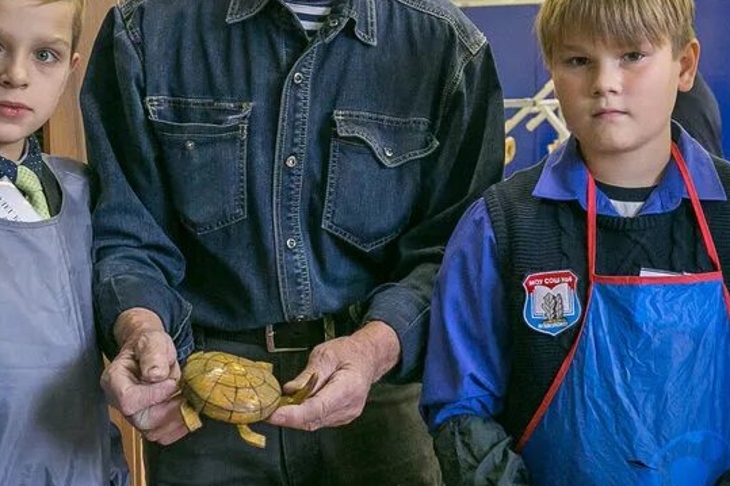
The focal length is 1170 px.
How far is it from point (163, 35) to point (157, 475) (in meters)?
0.78

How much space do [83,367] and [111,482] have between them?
0.20m

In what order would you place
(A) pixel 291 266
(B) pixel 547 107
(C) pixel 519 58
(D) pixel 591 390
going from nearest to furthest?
(D) pixel 591 390 → (A) pixel 291 266 → (B) pixel 547 107 → (C) pixel 519 58

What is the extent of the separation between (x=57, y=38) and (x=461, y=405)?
2.79 ft

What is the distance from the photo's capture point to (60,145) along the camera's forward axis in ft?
11.4

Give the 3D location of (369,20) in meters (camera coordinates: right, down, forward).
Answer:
(0.01, -0.40, 2.07)

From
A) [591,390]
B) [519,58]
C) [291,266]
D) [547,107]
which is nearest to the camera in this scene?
[591,390]

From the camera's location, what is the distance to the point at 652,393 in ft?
5.33

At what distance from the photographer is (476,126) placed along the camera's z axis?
2077mm

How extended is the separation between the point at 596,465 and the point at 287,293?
628 mm

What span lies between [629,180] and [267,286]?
0.65 m

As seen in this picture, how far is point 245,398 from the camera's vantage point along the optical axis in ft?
5.23

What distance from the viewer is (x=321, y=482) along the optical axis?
2092 mm

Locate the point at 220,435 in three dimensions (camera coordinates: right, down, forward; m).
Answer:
(-0.25, 0.33, 2.04)

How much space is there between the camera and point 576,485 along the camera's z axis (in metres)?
1.66

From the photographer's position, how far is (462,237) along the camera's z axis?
5.82ft

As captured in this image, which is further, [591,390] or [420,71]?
[420,71]

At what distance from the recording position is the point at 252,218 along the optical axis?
6.68 feet

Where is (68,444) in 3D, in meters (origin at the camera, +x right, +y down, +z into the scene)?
(-0.45, 0.31, 1.81)

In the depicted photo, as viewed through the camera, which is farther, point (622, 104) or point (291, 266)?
point (291, 266)

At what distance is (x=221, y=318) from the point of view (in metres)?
2.04

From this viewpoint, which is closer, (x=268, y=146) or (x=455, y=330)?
(x=455, y=330)

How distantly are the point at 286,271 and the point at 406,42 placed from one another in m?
0.47
